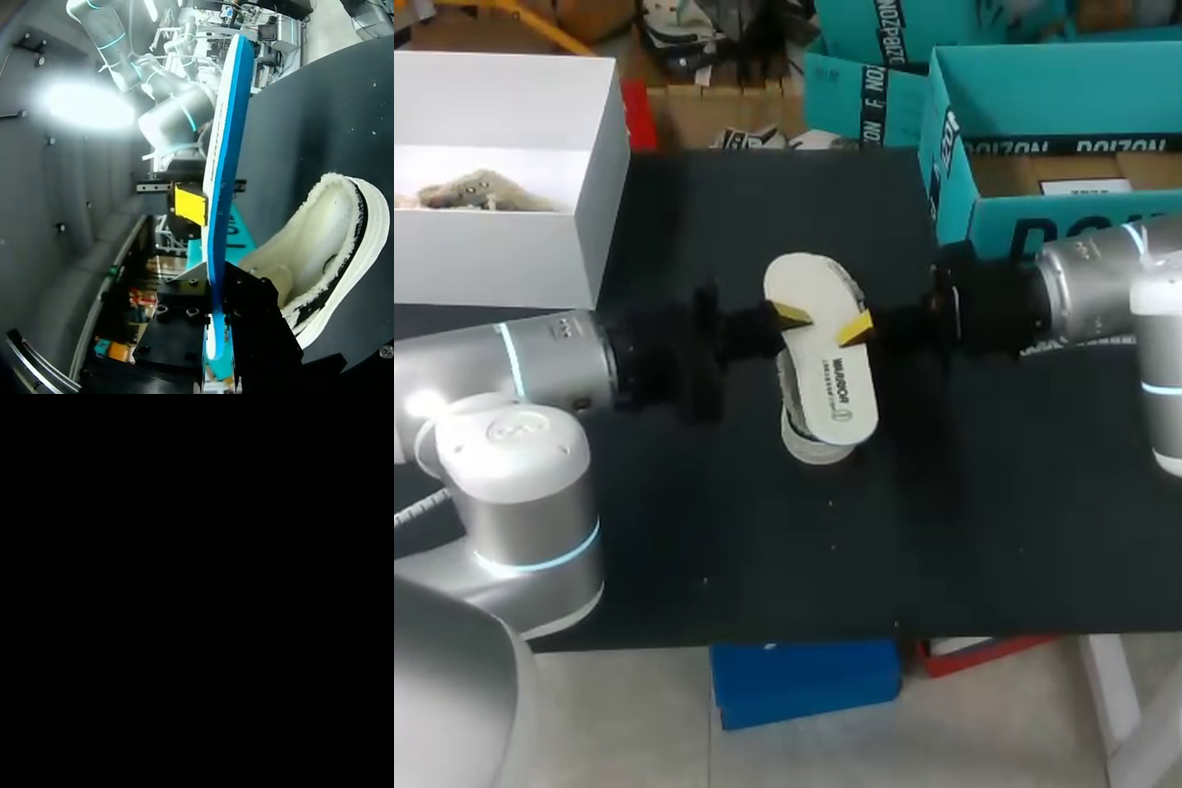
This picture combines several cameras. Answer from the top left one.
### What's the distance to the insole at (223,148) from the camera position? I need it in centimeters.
Around 6.6 cm

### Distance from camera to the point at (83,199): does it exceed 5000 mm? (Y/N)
N

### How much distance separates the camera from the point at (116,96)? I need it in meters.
Around 3.531 m

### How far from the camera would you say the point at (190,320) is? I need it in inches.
Around 2.4 in

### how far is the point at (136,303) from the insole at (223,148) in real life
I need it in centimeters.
Around 282.5 cm

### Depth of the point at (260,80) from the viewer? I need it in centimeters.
Around 239.9 cm

